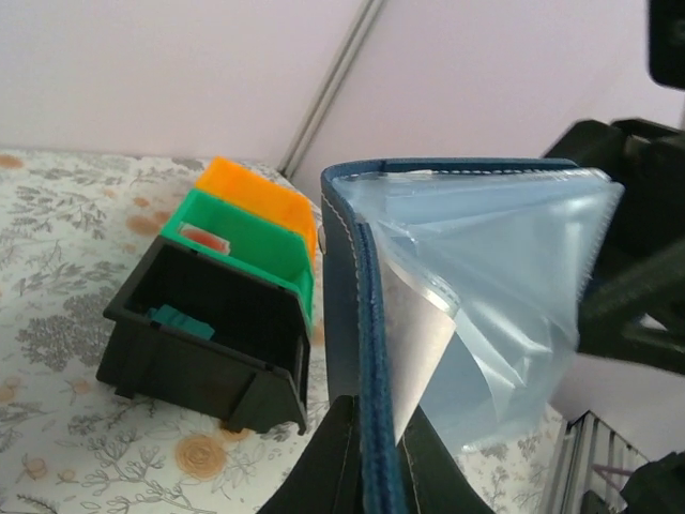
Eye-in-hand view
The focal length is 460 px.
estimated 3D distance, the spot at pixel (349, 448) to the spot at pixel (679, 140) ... 16.9 cm.
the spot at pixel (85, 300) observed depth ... 43.4 cm.
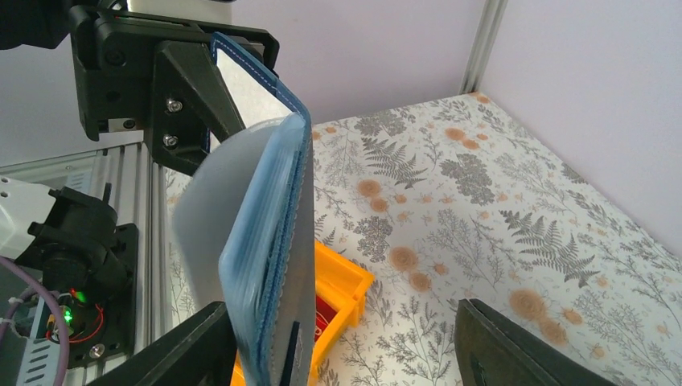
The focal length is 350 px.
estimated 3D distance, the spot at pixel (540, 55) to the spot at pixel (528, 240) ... 36.5 cm.
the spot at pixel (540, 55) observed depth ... 64.7 cm.
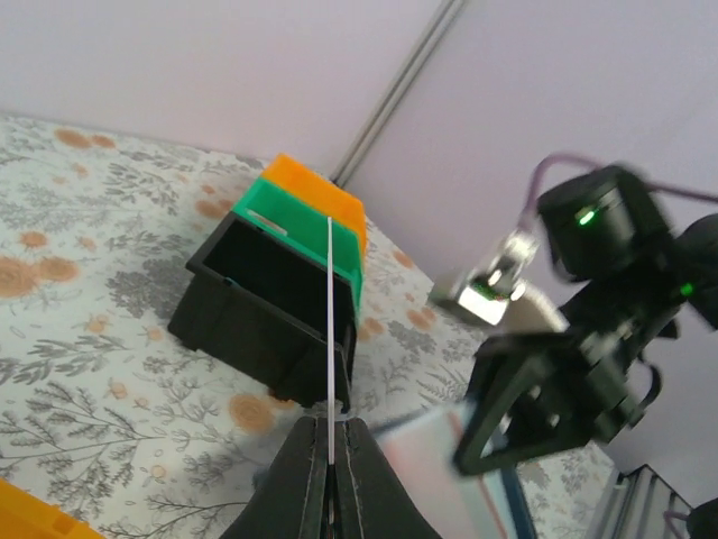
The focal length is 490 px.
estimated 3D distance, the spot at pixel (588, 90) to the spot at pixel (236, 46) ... 53.6 cm.
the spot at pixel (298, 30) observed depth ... 70.5 cm.
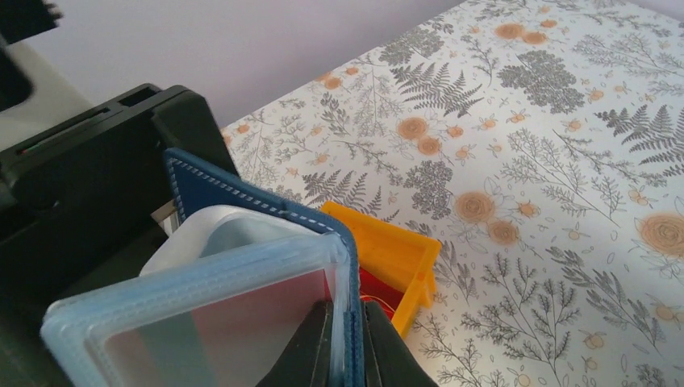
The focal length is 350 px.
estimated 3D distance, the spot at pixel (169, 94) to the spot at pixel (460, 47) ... 51.4 cm.
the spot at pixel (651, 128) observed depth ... 38.1 cm.
